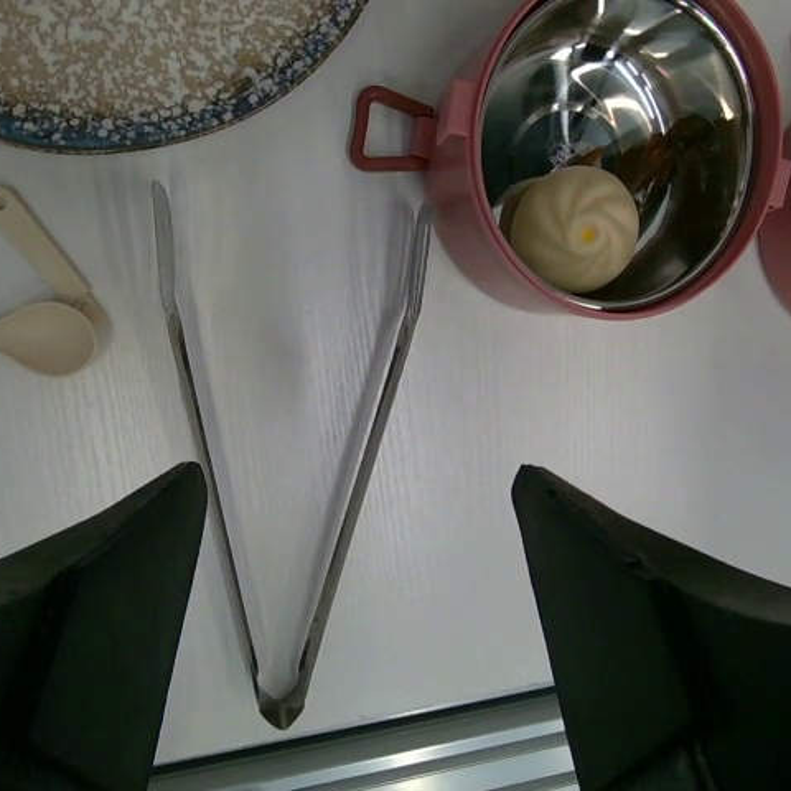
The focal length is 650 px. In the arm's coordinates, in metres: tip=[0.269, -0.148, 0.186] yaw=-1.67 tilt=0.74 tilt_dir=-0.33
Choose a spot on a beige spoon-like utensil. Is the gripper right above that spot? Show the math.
Beige spoon-like utensil: pixel (46, 336)
Spot straight below the gripper: (297, 388)
Offset right in the image ≈ -0.112 m
Offset up in the image ≈ 0.026 m
Image right, in the arm's axes = (cos(yaw), sin(yaw)) = (cos(-1.67), sin(-1.67)) = (-0.099, -0.995)
Image up, in the arm's axes = (-sin(yaw), cos(yaw)) = (0.995, -0.099)
Move = offset right · image right + offset up · image up = -0.112 · (-0.099, -0.995) + 0.026 · (0.995, -0.099) = (0.037, 0.109) m
Target = tip + move = (0.269, -0.148) + (0.037, 0.109) = (0.306, -0.039) m
Distance to move = √(0.037² + 0.109²) = 0.115 m
Lined up (within 0.02 m)? 0.115 ≥ 0.02, so no
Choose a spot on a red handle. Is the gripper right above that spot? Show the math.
Red handle: pixel (376, 94)
Spot straight below the gripper: (297, 388)
Offset right in the image ≈ 0.036 m
Offset up in the image ≈ 0.138 m
Image right, in the arm's axes = (cos(yaw), sin(yaw)) = (cos(-1.67), sin(-1.67)) = (-0.099, -0.995)
Image up, in the arm's axes = (-sin(yaw), cos(yaw)) = (0.995, -0.099)
Move = offset right · image right + offset up · image up = 0.036 · (-0.099, -0.995) + 0.138 · (0.995, -0.099) = (0.134, -0.049) m
Target = tip + move = (0.269, -0.148) + (0.134, -0.049) = (0.403, -0.197) m
Distance to move = √(0.134² + (-0.049)²) = 0.143 m
Lined up (within 0.02 m)? 0.143 ≥ 0.02, so no
